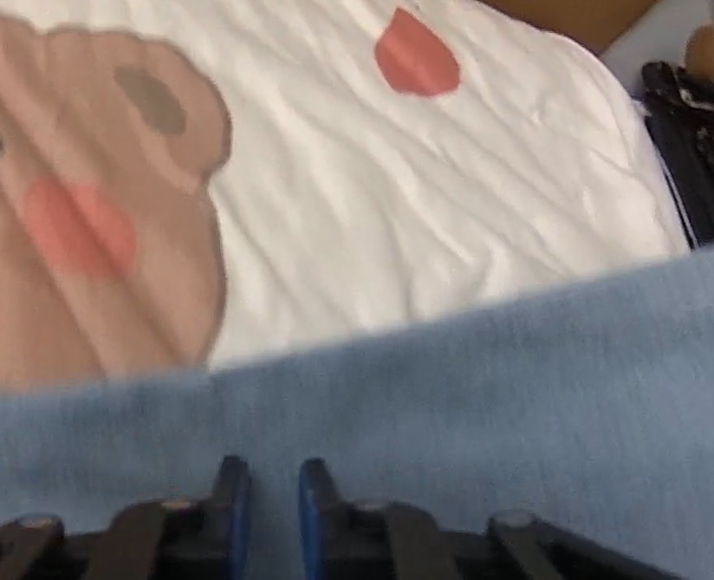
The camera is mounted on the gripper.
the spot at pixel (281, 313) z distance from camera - 19.7 centimeters
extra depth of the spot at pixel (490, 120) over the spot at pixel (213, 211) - 11.5 centimeters
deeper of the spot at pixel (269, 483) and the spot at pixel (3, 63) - The spot at pixel (3, 63)
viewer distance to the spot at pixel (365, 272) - 22.3 centimeters
